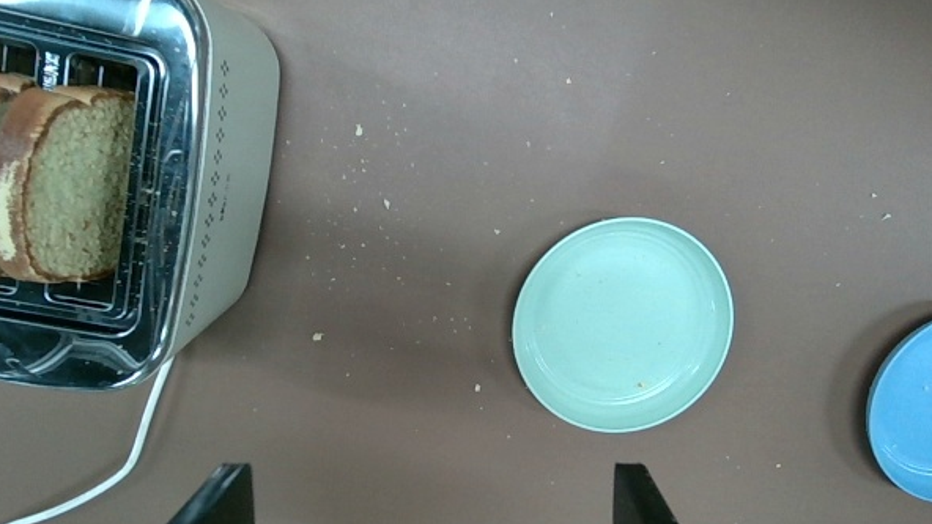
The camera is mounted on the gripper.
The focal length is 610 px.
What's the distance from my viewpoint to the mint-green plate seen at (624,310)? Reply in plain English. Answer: The mint-green plate has a depth from the camera of 0.554m.
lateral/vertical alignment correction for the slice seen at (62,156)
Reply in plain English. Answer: Relative to where the gripper currently aims, the slice seen at (62,156) lies 0.197m to the left and 0.093m up.
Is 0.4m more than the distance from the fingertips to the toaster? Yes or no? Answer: yes
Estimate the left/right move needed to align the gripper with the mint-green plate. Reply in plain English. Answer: To line the gripper up with the mint-green plate, it needs to move 0.146m to the right.
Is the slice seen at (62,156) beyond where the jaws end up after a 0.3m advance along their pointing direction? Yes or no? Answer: no
